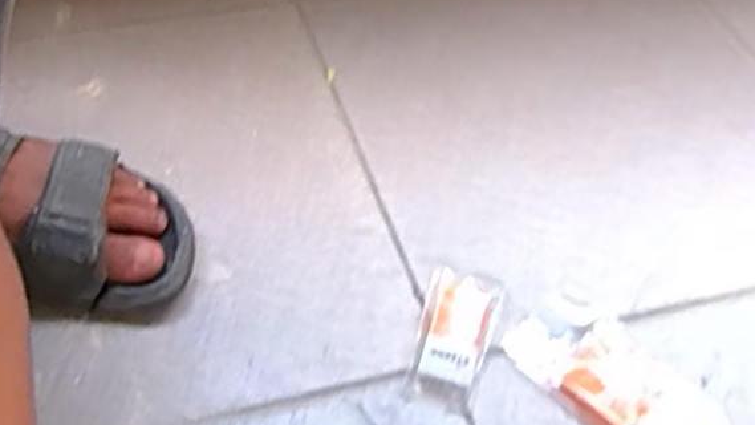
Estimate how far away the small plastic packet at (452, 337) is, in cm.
52.1
